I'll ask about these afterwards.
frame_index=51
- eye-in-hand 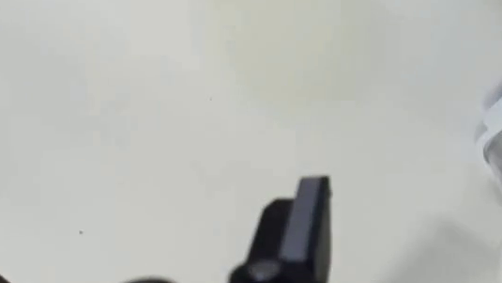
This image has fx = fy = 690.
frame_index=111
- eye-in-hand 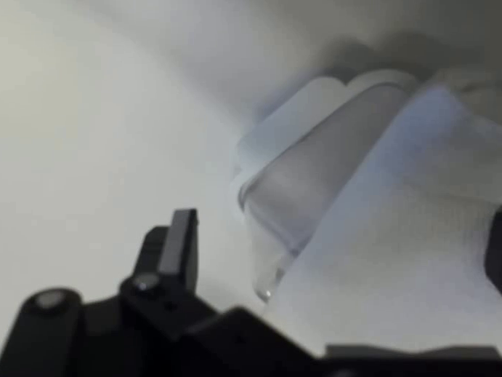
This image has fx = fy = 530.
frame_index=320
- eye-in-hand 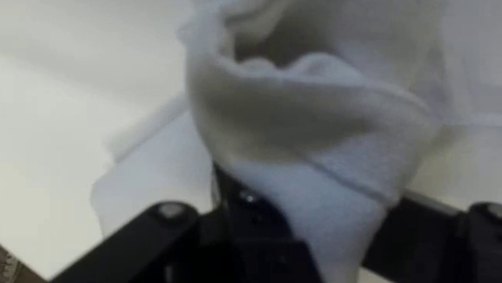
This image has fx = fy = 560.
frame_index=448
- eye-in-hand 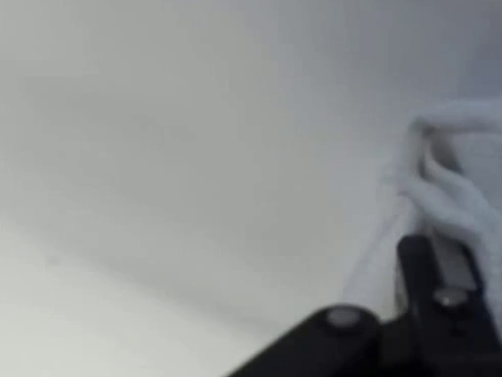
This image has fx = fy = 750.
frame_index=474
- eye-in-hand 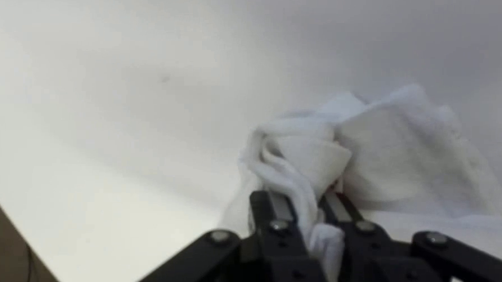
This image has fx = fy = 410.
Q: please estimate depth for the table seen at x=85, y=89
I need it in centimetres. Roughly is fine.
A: 19
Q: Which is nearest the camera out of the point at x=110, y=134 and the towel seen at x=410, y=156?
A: towel seen at x=410, y=156
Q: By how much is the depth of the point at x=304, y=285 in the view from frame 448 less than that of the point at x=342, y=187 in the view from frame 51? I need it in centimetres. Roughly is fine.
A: 27
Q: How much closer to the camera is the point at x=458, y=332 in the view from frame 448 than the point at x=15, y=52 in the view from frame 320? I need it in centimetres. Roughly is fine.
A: 7
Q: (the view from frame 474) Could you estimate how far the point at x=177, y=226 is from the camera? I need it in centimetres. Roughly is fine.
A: 20
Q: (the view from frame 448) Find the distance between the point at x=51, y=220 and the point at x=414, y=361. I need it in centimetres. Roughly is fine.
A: 12
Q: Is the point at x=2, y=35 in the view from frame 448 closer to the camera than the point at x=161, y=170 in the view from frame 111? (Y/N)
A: Y
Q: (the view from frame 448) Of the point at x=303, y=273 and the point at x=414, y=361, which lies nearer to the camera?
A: point at x=414, y=361
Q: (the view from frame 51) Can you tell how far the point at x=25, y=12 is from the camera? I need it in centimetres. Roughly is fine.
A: 44
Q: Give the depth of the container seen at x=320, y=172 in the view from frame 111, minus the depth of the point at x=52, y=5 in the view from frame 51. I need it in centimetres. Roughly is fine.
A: -20
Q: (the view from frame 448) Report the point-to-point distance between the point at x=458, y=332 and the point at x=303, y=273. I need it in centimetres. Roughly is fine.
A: 8
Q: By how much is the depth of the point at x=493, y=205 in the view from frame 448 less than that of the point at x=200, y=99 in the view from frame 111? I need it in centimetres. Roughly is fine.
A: 9
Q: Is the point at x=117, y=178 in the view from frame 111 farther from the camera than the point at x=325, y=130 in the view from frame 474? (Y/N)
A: Y
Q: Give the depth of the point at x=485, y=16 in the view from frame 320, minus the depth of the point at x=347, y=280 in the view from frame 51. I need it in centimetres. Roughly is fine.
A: -32
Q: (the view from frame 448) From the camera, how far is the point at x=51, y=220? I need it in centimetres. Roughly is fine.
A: 20
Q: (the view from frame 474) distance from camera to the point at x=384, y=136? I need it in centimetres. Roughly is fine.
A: 17
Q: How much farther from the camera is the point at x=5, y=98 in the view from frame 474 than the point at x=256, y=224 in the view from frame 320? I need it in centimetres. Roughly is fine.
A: 8
